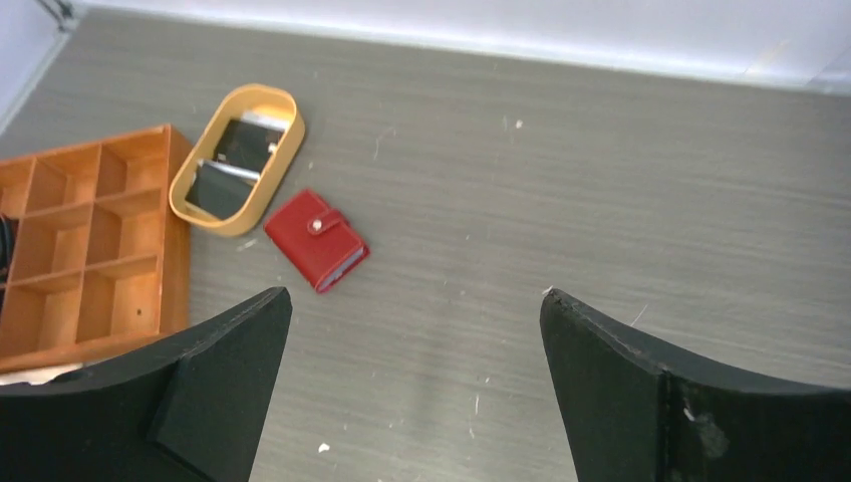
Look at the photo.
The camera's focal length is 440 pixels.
the oval tan dish @ (227, 226) left or right of hand ... Left.
camera-to-oval tan dish @ (227, 226) distance ... 48.2 centimetres.
